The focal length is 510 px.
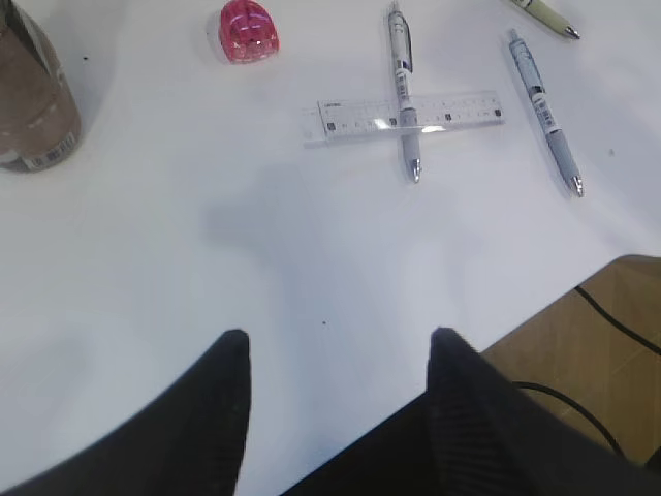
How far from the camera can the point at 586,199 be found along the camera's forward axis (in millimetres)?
405

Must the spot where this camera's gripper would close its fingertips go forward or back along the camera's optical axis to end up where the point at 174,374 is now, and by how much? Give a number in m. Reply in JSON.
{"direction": "forward", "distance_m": 0.171}

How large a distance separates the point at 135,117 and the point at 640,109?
41.5cm

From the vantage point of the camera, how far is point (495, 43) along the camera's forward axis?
16.69 inches

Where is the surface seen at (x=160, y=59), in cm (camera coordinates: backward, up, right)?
(-34.2, 11.5, -11.4)

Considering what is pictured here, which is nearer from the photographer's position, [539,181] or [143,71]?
[143,71]

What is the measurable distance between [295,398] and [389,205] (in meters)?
0.144

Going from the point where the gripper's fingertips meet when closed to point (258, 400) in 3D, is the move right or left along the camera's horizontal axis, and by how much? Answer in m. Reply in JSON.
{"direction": "left", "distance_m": 0.045}

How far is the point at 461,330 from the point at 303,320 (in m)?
0.110

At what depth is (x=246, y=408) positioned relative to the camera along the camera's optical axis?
0.112 metres

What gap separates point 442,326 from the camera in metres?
0.343

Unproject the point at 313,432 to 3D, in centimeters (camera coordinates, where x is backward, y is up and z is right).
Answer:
(-30.2, -11.9, -1.0)

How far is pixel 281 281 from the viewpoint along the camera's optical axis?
0.322 meters

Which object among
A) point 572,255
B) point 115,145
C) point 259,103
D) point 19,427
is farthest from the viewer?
point 572,255

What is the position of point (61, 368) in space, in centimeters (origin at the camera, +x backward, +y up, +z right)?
(-27.7, -7.4, -14.6)

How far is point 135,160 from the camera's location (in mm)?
319

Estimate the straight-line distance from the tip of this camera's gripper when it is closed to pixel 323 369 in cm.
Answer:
20.1

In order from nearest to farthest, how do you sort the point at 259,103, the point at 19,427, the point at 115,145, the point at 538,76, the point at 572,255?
the point at 19,427 → the point at 115,145 → the point at 259,103 → the point at 572,255 → the point at 538,76

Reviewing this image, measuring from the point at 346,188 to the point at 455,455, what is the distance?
0.865ft

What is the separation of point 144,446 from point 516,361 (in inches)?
14.05

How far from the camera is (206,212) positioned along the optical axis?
1.055 feet

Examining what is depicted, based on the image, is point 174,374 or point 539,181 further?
point 539,181

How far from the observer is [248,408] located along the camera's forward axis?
4.53 inches

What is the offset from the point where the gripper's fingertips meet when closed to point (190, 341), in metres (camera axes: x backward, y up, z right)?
(-0.178, -0.033, -0.084)

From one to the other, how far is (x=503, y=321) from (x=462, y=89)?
0.182m

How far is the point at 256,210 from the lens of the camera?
331 millimetres

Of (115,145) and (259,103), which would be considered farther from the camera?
(259,103)
